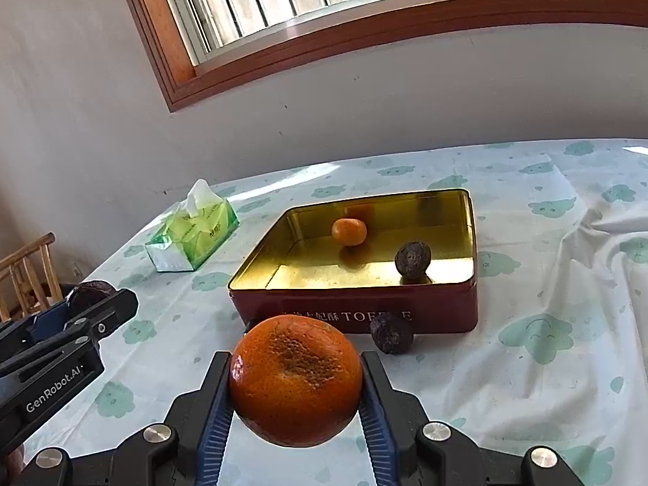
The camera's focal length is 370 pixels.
For the dark wrinkled fruit at column 392, row 335 to get to the green tissue pack, it must be dragged across the image to the left.
Camera depth of the green tissue pack relative to the dark wrinkled fruit at column 392, row 335: farther.
The way the green tissue pack must go, vertically in the frame, to land at the dark wrinkled fruit at column 392, row 335 is down.
